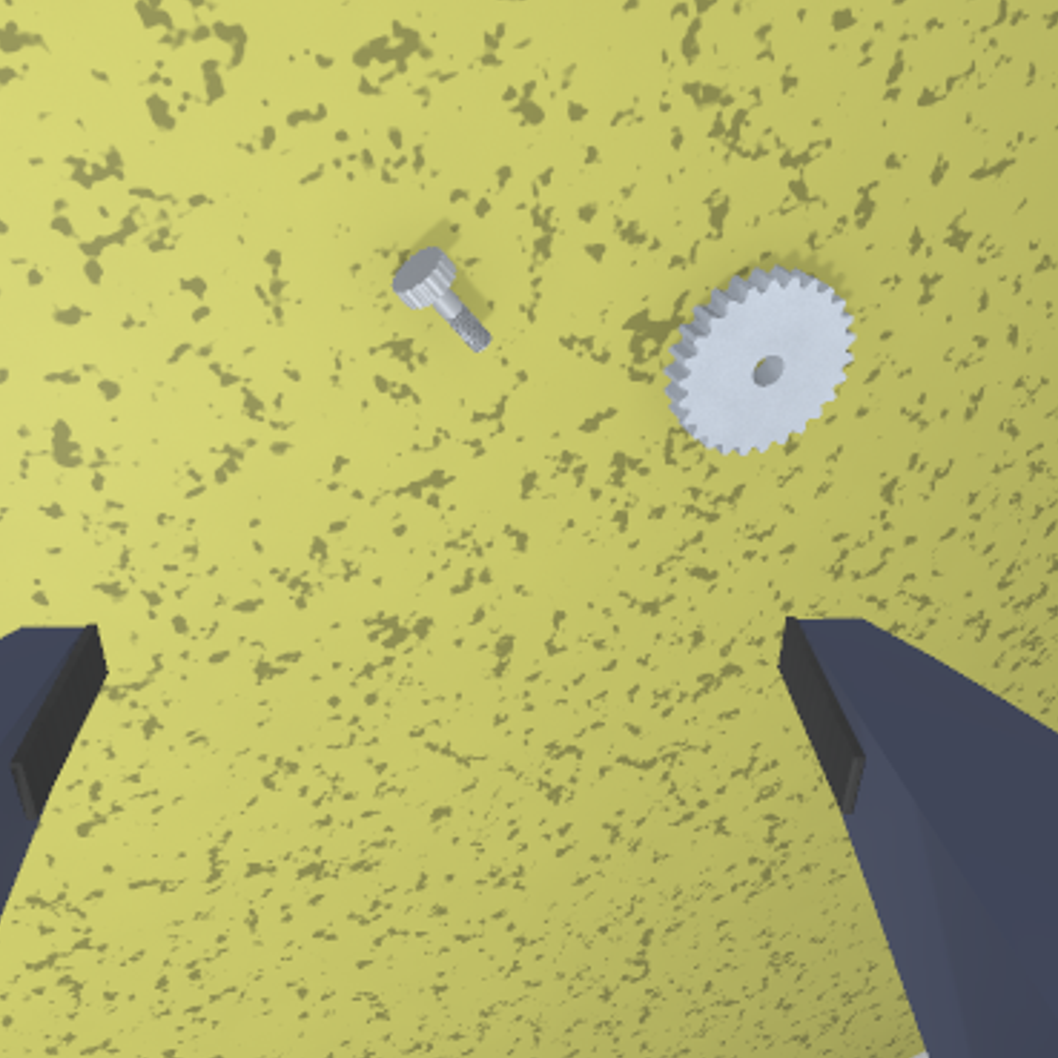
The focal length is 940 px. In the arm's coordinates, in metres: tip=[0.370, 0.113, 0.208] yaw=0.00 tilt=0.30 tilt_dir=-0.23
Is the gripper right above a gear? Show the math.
Gear: at (746, 331)
Spot straight below the gripper: (291, 272)
Offset right in the picture ≈ 0.116 m
Offset up in the picture ≈ -0.029 m
Picture right, in the arm's axes = (cos(yaw), sin(yaw)) = (cos(0.00), sin(0.00)) = (1.000, 0.000)
Picture up, in the arm's axes = (-sin(yaw), cos(yaw)) = (0.000, 1.000)
Move = offset right × picture right + offset up × picture up = 0.116 × (1.000, 0.000) + (-0.029) × (0.000, 1.000) = (0.116, -0.029) m
Goal = tip + move = (0.370, 0.113) + (0.116, -0.029) = (0.486, 0.084) m
Length of the move = √(0.116² + (-0.029)²) = 0.120 m
Lined up (within 0.02 m)? 0.120 ≥ 0.02, so no
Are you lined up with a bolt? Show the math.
Bolt: at (431, 285)
Spot straight below the gripper: (291, 272)
Offset right in the picture ≈ 0.029 m
Offset up in the picture ≈ -0.002 m
Picture right, in the arm's axes = (cos(yaw), sin(yaw)) = (cos(0.00), sin(0.00)) = (1.000, 0.000)
Picture up, in the arm's axes = (-sin(yaw), cos(yaw)) = (0.000, 1.000)
Move = offset right × picture right + offset up × picture up = 0.029 × (1.000, 0.000) + (-0.002) × (0.000, 1.000) = (0.029, -0.002) m
Goal = tip + move = (0.370, 0.113) + (0.029, -0.002) = (0.399, 0.111) m
Length of the move = √(0.029² + (-0.002)²) = 0.029 m
Lined up (within 0.02 m)? 0.029 ≥ 0.02, so no
